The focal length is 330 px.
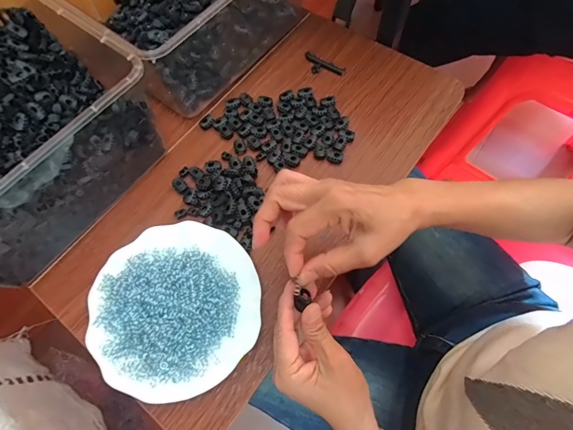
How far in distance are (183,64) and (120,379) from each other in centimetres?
41.0

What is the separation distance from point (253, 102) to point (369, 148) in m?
0.177

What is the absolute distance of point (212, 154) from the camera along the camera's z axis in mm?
466

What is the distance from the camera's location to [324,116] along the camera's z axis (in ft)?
1.521

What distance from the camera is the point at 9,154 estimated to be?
15.76 inches

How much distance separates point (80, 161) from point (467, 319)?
55.3 cm

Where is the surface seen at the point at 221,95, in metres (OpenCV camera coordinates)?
(-0.095, -0.176, 0.487)

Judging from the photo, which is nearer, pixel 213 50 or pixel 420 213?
pixel 420 213

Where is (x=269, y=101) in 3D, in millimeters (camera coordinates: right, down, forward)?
(-25, -164, 480)

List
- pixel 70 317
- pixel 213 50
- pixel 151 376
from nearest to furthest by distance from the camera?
1. pixel 151 376
2. pixel 70 317
3. pixel 213 50

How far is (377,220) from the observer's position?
0.876 feet

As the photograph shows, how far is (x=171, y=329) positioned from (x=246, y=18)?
0.447 metres

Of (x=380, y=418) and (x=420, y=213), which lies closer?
(x=420, y=213)

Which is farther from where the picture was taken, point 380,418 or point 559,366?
point 380,418

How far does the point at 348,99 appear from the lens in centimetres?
48.4

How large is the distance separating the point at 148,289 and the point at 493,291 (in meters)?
0.460

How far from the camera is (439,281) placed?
50.0cm

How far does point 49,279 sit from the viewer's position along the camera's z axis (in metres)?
0.404

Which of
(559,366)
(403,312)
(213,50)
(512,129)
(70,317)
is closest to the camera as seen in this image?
(559,366)

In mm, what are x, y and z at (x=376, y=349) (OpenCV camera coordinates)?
(136, 203, 501)

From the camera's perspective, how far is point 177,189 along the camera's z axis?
1.424 ft

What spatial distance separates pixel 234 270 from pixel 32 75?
13.65 inches

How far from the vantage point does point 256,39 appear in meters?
0.497
